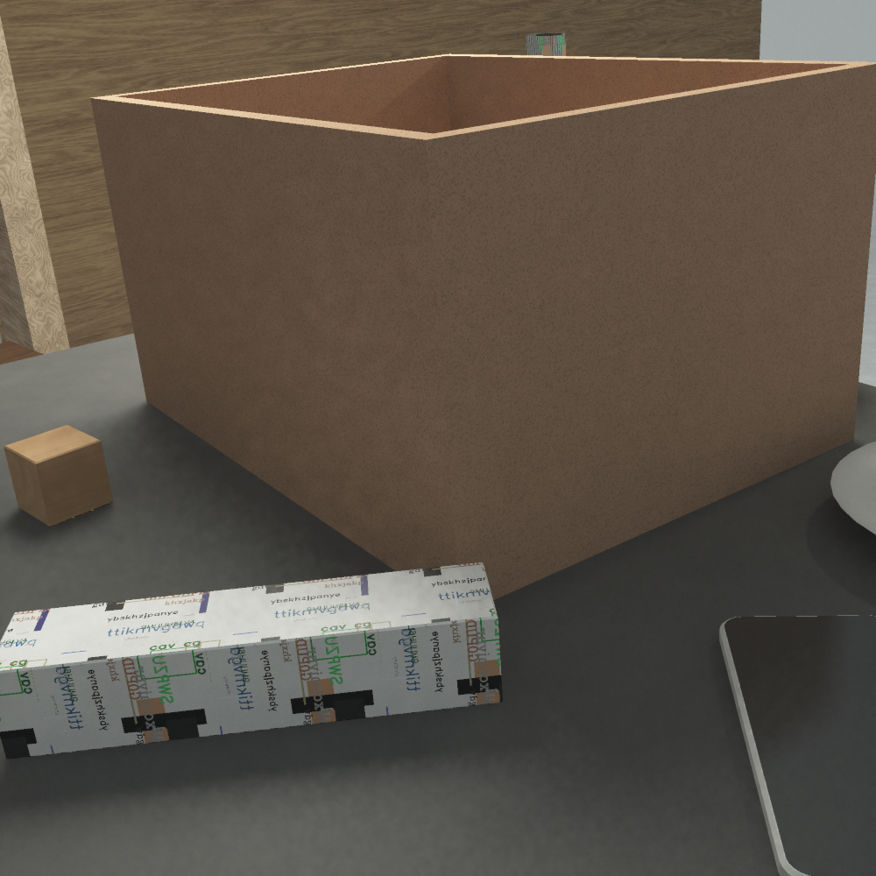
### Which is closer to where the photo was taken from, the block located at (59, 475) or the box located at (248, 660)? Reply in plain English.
It's the box.

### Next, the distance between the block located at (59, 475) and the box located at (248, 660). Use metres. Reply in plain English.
About 0.255 m, straight-line.

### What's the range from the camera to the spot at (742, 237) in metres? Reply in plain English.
0.563 m from the camera.

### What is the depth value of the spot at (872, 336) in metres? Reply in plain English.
Estimated at 2.918 m.

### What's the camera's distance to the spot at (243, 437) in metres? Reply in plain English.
The spot at (243, 437) sits about 0.688 m away.

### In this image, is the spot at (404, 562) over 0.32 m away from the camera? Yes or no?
Yes.

